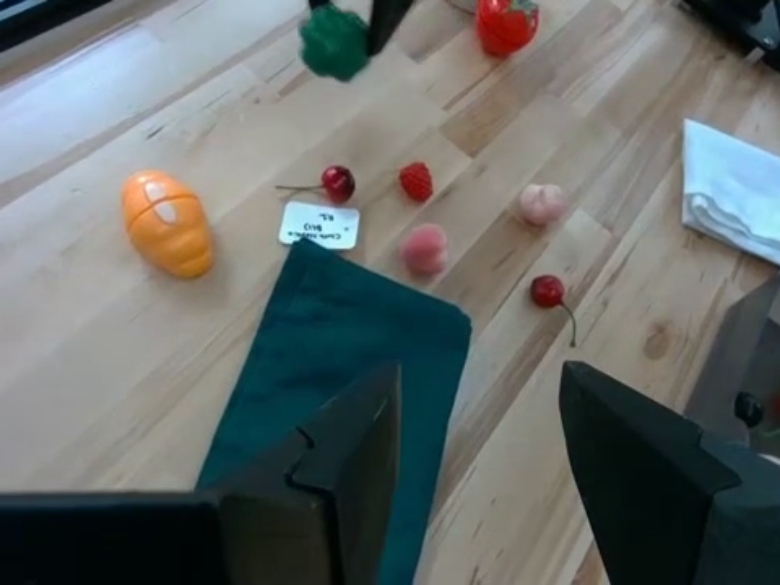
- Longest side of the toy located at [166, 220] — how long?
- Roughly 6.6 centimeters at its longest.
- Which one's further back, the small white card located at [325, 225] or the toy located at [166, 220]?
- The small white card is deeper.
